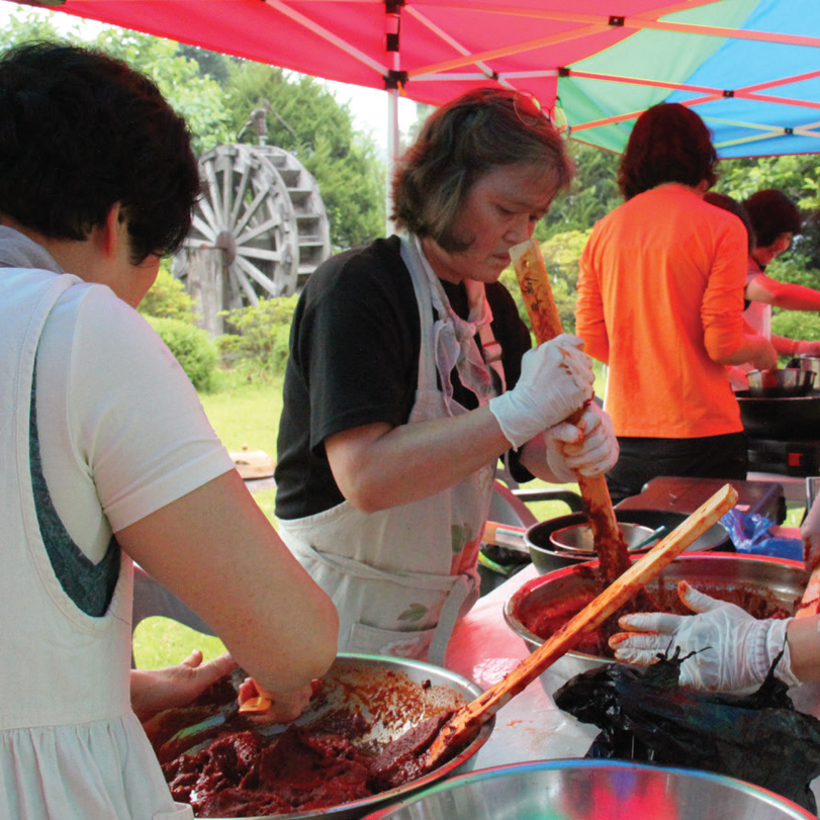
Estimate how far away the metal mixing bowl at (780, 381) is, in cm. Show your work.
Edges: (747, 379), (814, 376)
Real size ≈ 30.1 cm
Size in the image = √((814 − 747)² + (379 − 376)²) = 67 px
Focal length ≈ 920 px
Depth = focal length × real size / size in the image = 920 × 30.1 / 67 = 413.3 cm
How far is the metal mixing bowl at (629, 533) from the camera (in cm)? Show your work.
Edges: (549, 538), (650, 538)
Real size ≈ 24.1 cm
Size in the image = 650 − 549 = 101 px
Depth = focal length × real size / size in the image = 920 × 24.1 / 101 = 219.5 cm
